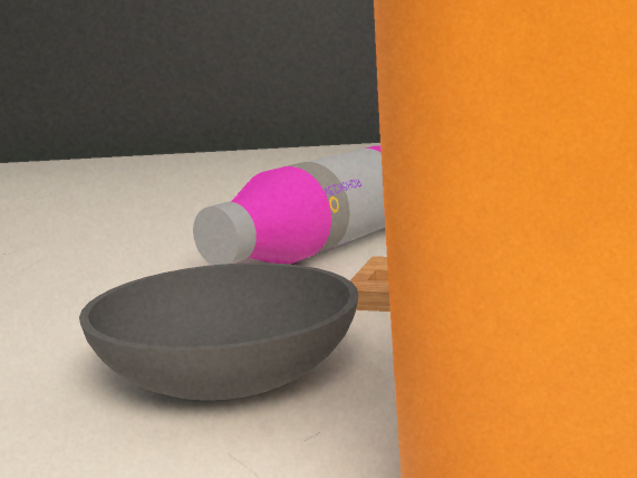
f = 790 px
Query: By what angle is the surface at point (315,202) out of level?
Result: 69°
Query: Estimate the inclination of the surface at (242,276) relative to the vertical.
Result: 15°
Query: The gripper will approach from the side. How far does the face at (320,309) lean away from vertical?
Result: 36°
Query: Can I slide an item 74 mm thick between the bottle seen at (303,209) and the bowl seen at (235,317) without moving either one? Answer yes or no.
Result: no
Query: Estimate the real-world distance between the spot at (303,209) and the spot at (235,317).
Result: 101 mm
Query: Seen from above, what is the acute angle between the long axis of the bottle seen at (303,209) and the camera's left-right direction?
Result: 54°
